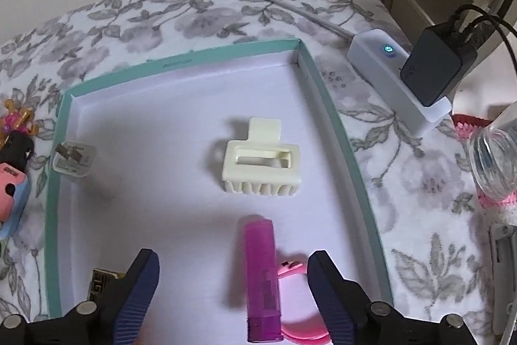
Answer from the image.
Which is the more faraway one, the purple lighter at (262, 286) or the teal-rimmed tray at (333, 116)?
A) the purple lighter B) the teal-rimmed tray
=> B
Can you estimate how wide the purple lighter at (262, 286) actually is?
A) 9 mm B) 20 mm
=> B
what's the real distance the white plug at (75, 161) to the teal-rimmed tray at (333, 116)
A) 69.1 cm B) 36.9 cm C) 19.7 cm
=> C
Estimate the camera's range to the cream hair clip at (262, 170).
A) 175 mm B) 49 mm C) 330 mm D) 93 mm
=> A
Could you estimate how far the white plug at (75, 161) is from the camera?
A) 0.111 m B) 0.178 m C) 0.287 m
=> B
